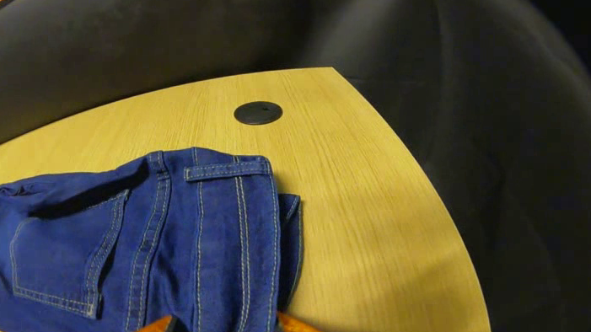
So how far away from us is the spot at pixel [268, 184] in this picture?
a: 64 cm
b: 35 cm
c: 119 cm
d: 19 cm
d
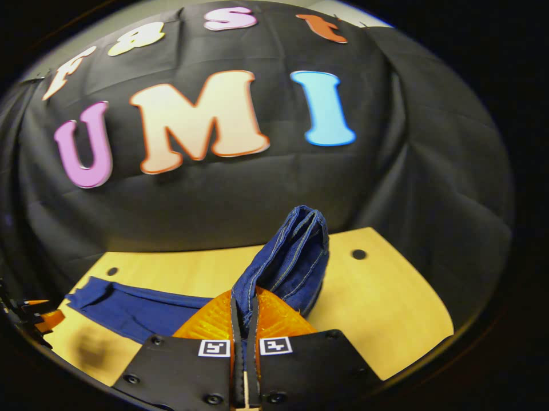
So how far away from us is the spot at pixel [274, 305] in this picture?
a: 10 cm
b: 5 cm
a
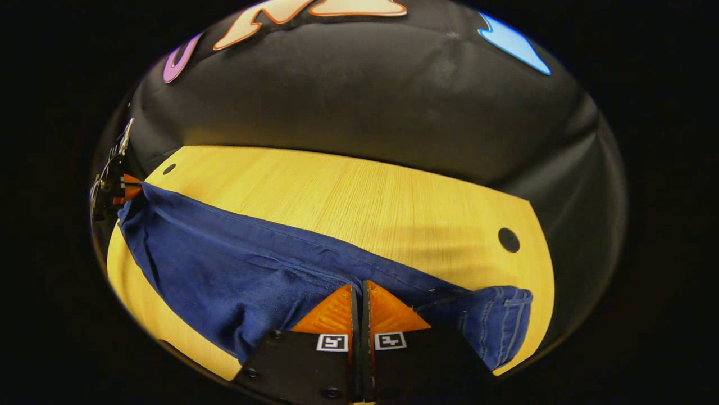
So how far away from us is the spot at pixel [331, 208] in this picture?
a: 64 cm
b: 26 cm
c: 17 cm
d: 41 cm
b
